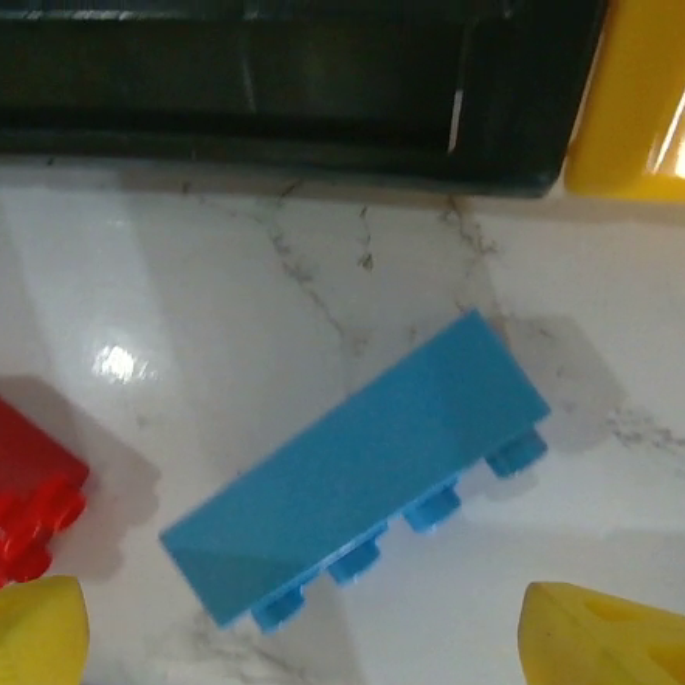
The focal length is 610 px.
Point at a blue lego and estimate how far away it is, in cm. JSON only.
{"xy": [363, 467], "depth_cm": 9.3}
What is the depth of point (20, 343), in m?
0.142
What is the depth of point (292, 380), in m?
0.128
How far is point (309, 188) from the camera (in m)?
0.126
